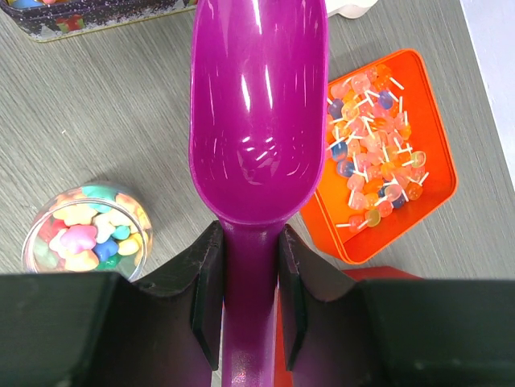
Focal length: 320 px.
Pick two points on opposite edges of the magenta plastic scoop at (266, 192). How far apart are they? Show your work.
Physical span ≈ 4.8 cm
Endpoints: (198, 191), (311, 194)
Span in the image = √((311 − 198)² + (194 − 191)²) = 113 px
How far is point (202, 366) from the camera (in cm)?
7.9
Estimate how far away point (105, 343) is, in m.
0.035
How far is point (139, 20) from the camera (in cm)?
28.7
